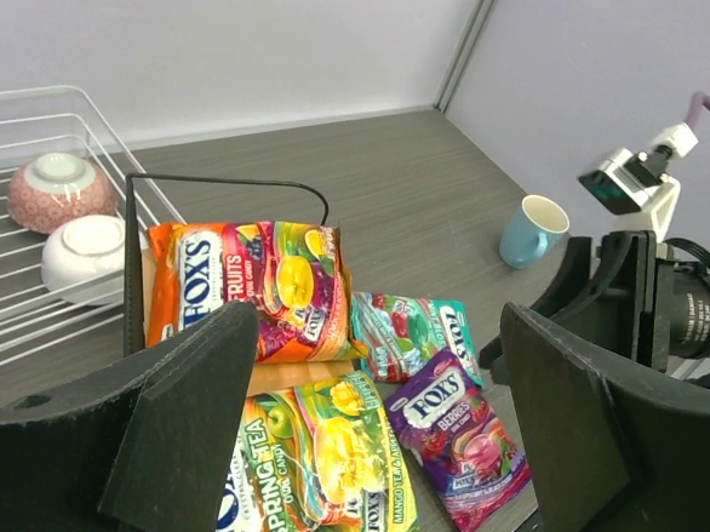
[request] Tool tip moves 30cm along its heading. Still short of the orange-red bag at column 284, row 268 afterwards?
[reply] No.
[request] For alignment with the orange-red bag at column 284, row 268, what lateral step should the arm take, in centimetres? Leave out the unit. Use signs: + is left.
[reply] 7.9
